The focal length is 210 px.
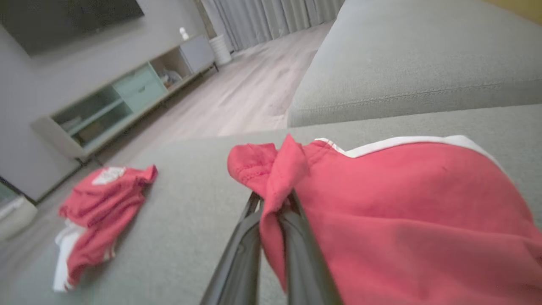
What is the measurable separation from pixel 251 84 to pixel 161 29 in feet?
5.173

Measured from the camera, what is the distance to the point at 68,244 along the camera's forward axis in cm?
29.9

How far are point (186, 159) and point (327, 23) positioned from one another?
325.1cm

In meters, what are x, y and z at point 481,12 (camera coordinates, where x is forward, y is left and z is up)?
(0.512, -0.557, 0.418)

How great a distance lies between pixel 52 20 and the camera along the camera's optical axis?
1.545 meters

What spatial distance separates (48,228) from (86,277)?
1.516 metres

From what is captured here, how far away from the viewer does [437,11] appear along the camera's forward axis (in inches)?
23.95

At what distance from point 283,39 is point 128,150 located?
2.515 meters

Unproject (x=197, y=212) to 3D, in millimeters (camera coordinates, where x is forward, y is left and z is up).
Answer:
(264, 93, -54)

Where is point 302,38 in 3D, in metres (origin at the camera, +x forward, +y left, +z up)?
(2.628, -0.401, 1.669)

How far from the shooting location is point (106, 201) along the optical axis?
301mm

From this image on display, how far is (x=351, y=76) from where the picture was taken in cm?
46.8

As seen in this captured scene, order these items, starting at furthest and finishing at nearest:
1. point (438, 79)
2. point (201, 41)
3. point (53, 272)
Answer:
1. point (201, 41)
2. point (438, 79)
3. point (53, 272)

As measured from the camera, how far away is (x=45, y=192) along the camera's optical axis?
5.316 feet

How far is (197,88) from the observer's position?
8.410 feet

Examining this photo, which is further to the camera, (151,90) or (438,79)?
(151,90)

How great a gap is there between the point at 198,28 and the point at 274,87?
84.95 inches

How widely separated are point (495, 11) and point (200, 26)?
3357mm

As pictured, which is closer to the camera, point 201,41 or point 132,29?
point 132,29

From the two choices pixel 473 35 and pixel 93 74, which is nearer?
pixel 473 35

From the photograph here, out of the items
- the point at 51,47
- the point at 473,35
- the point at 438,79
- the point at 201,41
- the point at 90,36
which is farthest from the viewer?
the point at 201,41

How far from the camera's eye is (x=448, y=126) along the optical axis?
0.782 feet

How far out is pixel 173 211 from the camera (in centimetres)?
28.6
